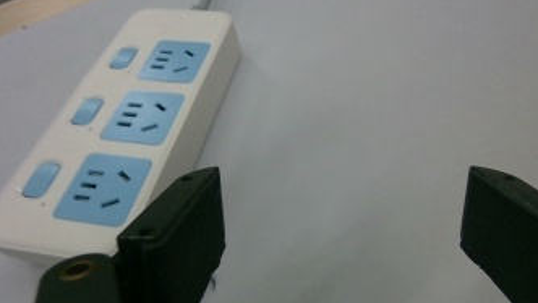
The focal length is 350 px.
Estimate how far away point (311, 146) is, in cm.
20.3
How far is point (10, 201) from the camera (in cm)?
15.7
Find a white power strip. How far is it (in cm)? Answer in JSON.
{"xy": [119, 145], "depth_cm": 17.0}
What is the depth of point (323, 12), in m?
0.272
